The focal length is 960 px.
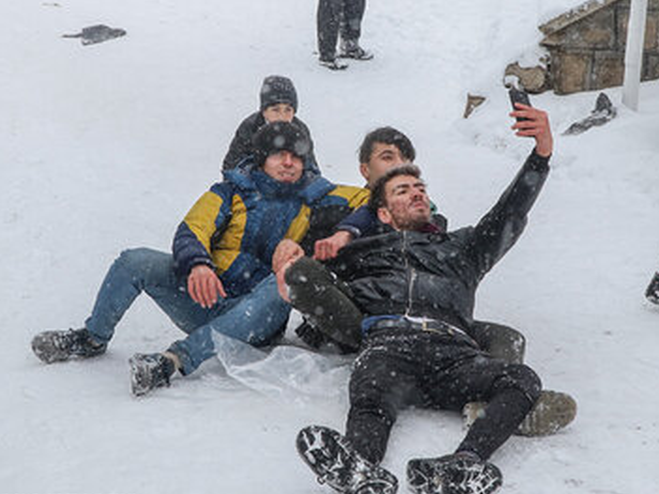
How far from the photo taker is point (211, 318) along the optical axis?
4.39 m

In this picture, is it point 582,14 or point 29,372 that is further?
point 582,14

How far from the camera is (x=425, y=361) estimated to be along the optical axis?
144 inches

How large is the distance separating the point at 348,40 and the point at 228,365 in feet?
21.3

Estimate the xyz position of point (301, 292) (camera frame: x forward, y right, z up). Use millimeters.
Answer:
(3782, -109, -175)

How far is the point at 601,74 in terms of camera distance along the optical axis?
799cm

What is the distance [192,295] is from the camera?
13.3ft

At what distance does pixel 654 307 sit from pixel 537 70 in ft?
12.0

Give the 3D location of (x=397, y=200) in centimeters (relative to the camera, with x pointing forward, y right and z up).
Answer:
(417, 29, 20)

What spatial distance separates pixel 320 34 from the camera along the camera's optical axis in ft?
31.6

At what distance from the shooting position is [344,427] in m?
3.60

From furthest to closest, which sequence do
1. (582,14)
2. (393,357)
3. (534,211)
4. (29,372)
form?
(582,14)
(534,211)
(29,372)
(393,357)

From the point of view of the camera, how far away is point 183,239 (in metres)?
4.17

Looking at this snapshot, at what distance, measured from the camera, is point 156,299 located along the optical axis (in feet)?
14.3

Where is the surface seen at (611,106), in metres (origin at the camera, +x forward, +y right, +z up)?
(7.37, 2.19, 1.09)

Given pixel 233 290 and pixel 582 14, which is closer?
pixel 233 290

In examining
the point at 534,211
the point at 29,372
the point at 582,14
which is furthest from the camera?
the point at 582,14

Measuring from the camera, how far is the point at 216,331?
160 inches

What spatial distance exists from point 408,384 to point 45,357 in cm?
173

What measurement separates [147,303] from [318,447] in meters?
2.67

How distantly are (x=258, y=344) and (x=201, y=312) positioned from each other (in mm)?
334

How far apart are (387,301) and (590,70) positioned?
4819mm
